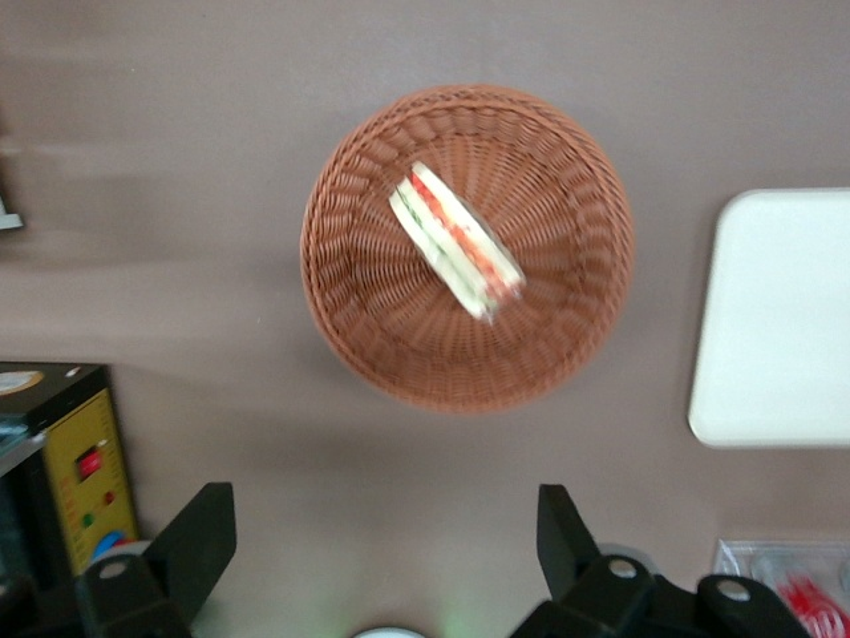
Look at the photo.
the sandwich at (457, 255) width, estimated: 5.4 centimeters
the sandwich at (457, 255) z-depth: 40.9 centimeters
